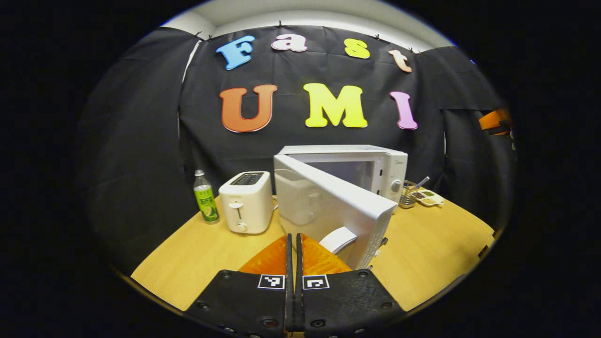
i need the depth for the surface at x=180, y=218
Approx. 592 mm
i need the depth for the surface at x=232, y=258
Approx. 280 mm
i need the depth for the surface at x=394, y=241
Approx. 317 mm
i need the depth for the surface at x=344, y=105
Approx. 732 mm
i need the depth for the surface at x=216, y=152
Approx. 669 mm
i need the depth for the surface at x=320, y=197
Approx. 179 mm
